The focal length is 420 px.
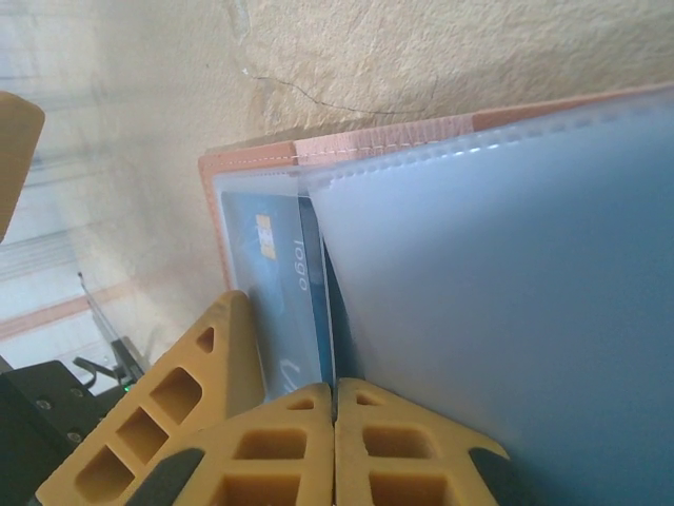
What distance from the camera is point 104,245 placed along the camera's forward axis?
13.79 inches

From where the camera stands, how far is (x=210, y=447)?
0.064 meters

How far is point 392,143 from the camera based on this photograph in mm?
72

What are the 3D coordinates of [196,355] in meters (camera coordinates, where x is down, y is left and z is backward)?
(0.027, 0.036, -0.107)

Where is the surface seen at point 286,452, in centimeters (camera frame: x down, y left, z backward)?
(3.6, 0.8, -7.3)

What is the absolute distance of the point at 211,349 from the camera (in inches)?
4.29

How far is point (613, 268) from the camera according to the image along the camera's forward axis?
0.156 ft

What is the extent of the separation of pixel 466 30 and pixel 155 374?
0.100 meters

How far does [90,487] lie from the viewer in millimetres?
95

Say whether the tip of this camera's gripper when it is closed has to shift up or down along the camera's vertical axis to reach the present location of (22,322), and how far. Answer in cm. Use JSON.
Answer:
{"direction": "down", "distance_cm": 7.2}

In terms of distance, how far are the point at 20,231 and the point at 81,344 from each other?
0.203 meters

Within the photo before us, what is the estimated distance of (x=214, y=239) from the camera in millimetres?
151

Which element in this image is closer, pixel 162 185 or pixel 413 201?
pixel 413 201

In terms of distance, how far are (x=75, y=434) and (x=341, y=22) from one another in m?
0.153

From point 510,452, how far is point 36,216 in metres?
0.697

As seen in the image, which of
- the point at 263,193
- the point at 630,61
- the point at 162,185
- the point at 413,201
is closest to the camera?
the point at 630,61

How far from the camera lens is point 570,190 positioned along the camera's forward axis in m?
0.048

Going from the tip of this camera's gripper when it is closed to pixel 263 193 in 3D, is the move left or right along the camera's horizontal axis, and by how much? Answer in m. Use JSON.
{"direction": "left", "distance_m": 0.018}

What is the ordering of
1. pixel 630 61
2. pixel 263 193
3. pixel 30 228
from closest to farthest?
pixel 630 61
pixel 263 193
pixel 30 228

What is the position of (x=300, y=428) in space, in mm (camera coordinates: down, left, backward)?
(30, 6, -71)

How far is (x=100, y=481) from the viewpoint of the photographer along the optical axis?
0.318 ft

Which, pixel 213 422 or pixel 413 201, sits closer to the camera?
pixel 413 201

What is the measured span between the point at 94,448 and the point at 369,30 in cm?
10.8

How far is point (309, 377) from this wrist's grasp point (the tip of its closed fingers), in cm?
1.2

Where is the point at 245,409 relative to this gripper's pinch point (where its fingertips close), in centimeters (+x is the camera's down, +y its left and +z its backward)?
(0.9, 2.5, -1.8)

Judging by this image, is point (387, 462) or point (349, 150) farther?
point (349, 150)

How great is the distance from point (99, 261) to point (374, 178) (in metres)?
0.413
